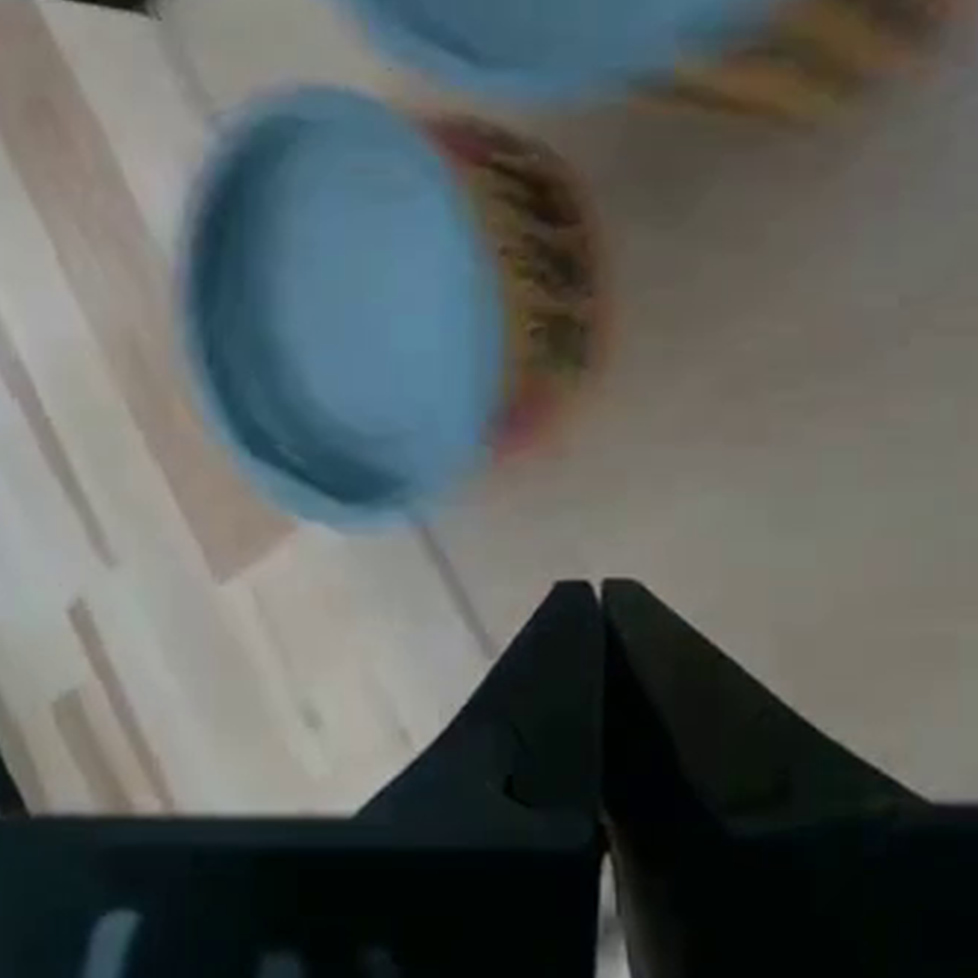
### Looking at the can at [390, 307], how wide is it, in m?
The can at [390, 307]: about 0.07 m.

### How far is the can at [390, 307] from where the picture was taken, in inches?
It's about 5 in away.

